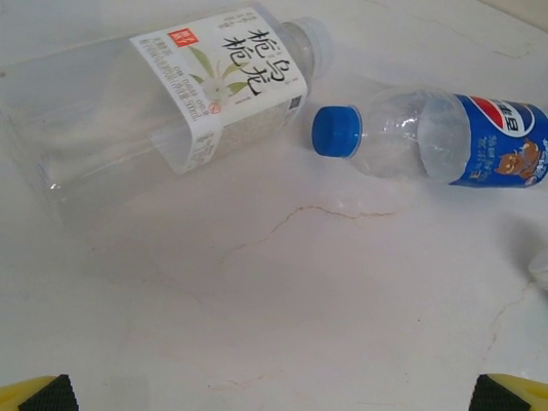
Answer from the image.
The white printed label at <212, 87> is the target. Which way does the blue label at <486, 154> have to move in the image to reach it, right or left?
left

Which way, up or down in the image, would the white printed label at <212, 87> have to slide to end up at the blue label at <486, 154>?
down

